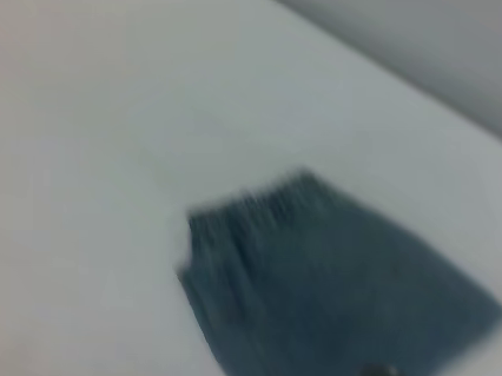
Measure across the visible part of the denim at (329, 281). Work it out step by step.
Physical size ≈ 22.7 cm
Endpoints: (221, 366), (398, 227)
Size in the image = √((398 - 221)² + (366 - 227)²) = 225 px
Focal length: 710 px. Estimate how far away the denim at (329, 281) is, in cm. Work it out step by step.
Distance = focal length × physical size / size in the image = 710 × 22.7 / 225 = 71.6 cm
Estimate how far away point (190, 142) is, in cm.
78.3
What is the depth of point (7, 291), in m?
0.692
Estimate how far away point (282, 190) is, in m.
0.752
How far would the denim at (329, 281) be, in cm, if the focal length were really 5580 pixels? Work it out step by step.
Distance = focal length × physical size / size in the image = 5580 × 22.7 / 225 = 563.0 cm
